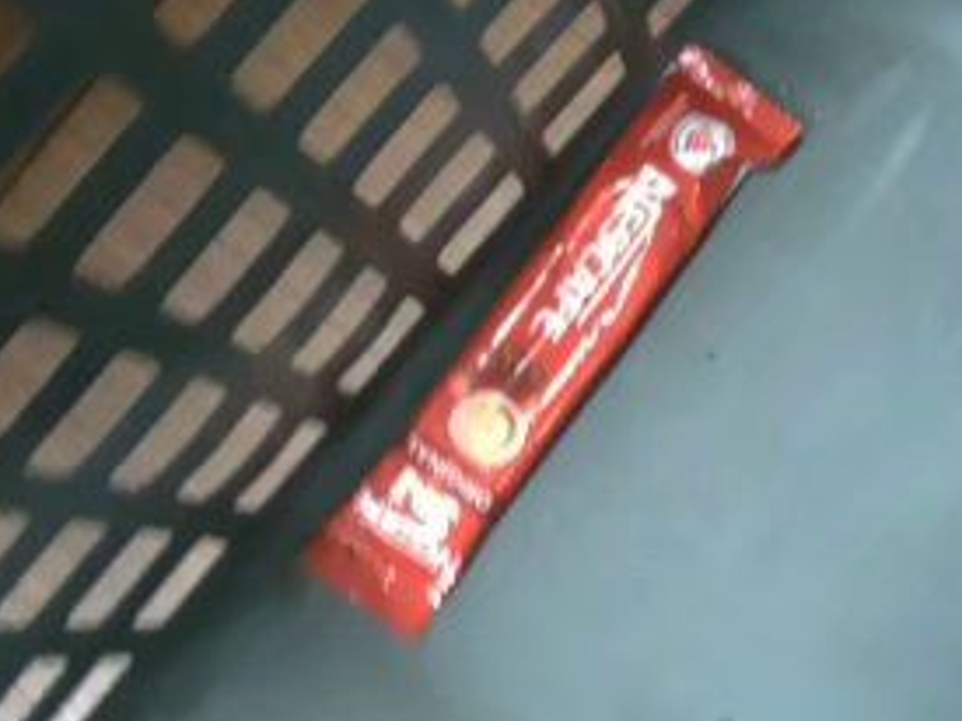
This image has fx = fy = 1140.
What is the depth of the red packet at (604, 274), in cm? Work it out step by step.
Real span ≈ 15.6 cm
Edges: (360, 600), (747, 85)
Apparent span = √((747 - 360)² + (600 - 85)²) = 644 px
Depth = focal length · real span / apparent span = 1140 · 15.6 / 644 = 27.6 cm
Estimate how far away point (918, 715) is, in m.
0.262
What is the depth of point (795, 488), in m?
0.270
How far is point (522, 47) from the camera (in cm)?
22.1
